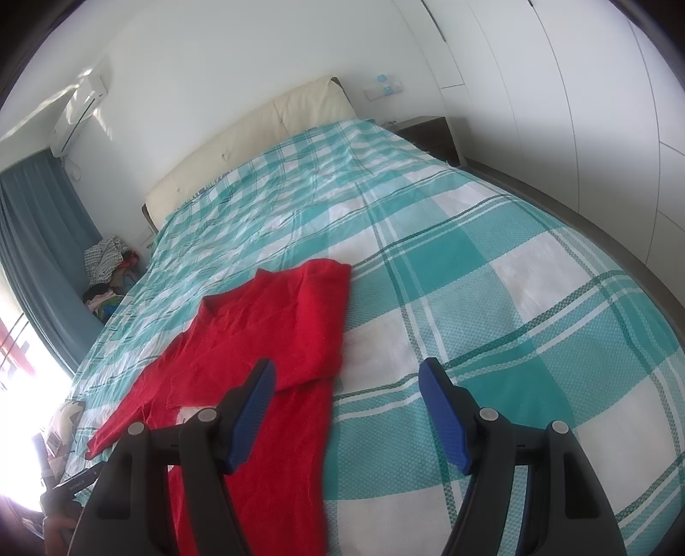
- how far past the spot at <554, 167> is the spot at <356, 91>, depth-wise
In cm, please. Format: JSON
- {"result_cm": 60.6}
- What distance separates the spot at <139, 383> from the camera, in cm? Format: JSON
- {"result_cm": 39.4}
- ok so the spot at <206, 312> and the spot at <346, 516>, which one is further away from the camera in this shot
Format: JSON
- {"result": "spot at <206, 312>"}
- How far apart are the spot at <356, 91> and the spot at <139, 383> in real space, point to point, in cm? Format: JSON
- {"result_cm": 188.0}
- Let me know the depth of the spot at <393, 104>. In cm, please. Format: JSON
- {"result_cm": 143.1}
- Camera-to-spot at <239, 202> range, in cm? Format: JSON
- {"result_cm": 123.7}
